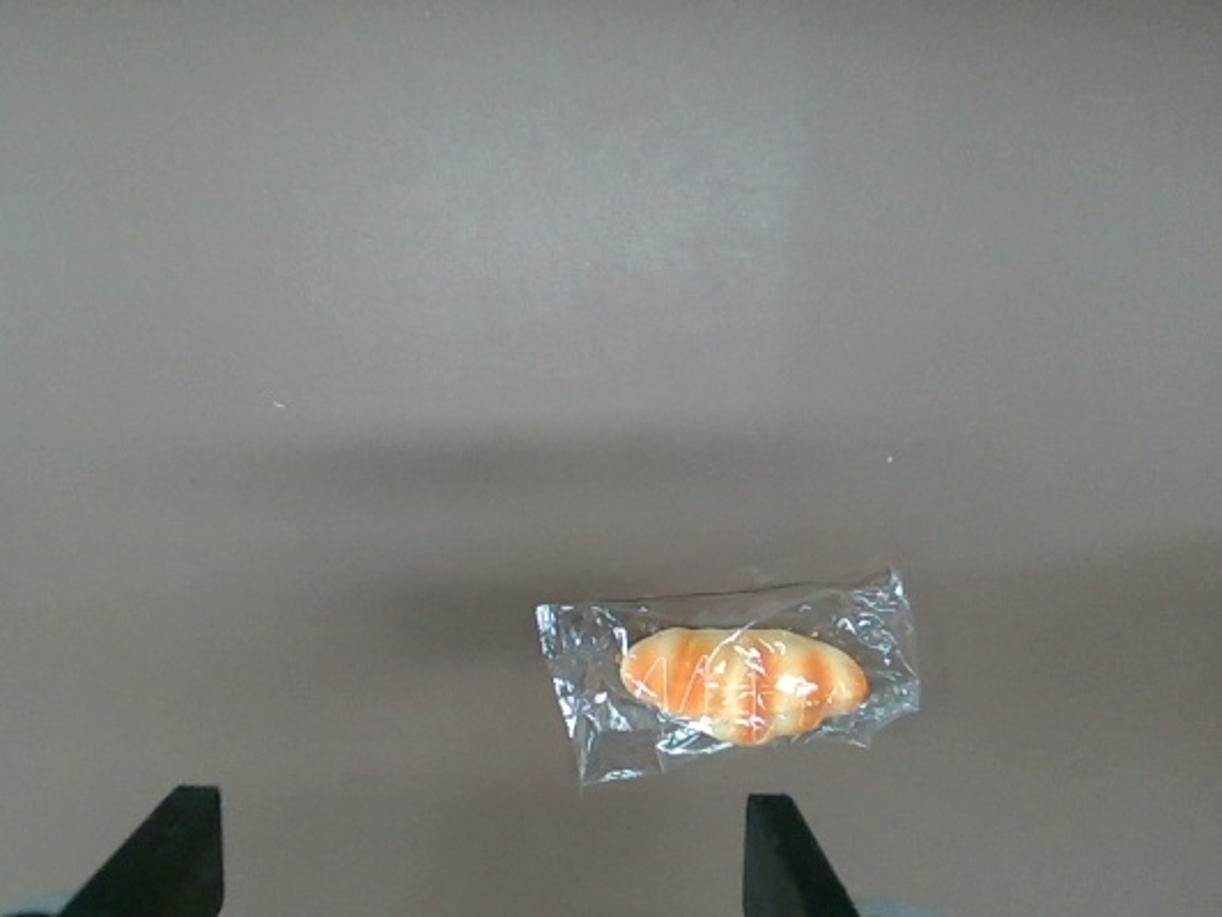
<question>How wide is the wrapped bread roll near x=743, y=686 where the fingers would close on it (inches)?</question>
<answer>2.5 inches</answer>
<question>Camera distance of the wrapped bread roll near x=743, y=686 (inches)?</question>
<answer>18.6 inches</answer>
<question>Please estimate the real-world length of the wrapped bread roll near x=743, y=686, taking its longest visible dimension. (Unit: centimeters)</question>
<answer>13.2 centimeters</answer>
